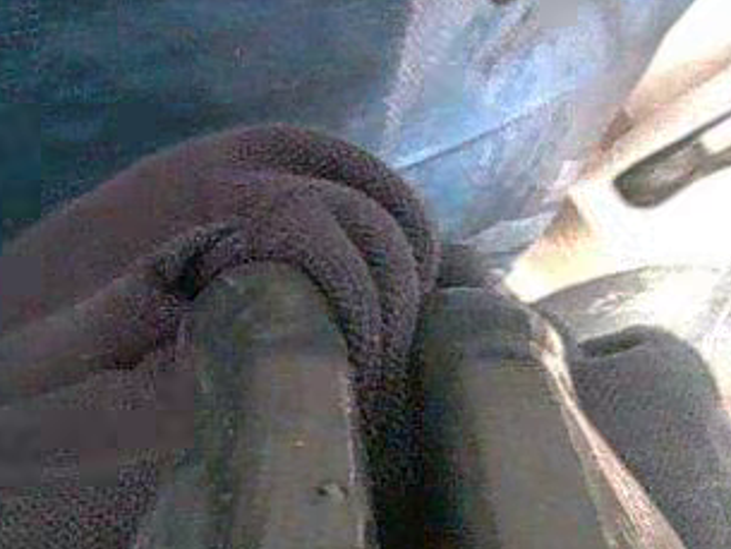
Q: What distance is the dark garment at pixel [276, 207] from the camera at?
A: 3.8 inches.
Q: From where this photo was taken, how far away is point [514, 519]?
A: 2.5 inches.
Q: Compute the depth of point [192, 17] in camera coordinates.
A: 11.4 inches.
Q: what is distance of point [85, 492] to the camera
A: 3.9 inches.
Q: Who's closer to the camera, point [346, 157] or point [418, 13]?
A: Point [346, 157].
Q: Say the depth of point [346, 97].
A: 14.8 inches.
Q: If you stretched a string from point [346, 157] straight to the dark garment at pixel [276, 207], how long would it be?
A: 0.6 inches.
